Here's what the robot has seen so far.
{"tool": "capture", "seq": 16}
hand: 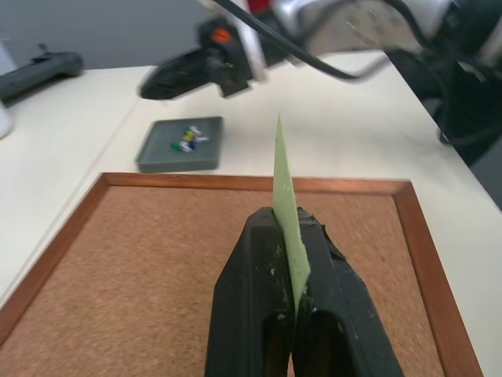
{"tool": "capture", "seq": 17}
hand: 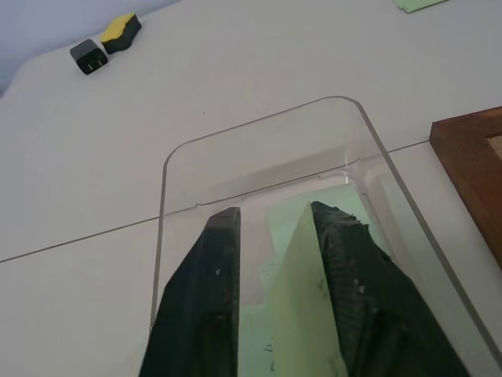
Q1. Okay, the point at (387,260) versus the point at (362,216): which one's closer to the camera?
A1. The point at (387,260)

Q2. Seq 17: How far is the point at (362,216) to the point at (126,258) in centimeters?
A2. 16 cm

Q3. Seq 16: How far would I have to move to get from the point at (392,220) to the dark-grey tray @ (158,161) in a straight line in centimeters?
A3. 23 cm

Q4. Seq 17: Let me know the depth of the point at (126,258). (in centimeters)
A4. 22 cm

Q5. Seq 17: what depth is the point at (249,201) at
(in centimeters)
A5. 22 cm

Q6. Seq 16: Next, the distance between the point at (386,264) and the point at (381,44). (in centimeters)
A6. 17 cm

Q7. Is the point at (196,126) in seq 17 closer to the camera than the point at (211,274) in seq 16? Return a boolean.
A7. False

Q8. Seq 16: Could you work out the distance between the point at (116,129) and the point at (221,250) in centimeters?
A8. 27 cm

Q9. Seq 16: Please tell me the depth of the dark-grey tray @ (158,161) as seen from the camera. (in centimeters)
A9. 32 cm

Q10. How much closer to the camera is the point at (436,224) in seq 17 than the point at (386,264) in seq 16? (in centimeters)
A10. 4 cm

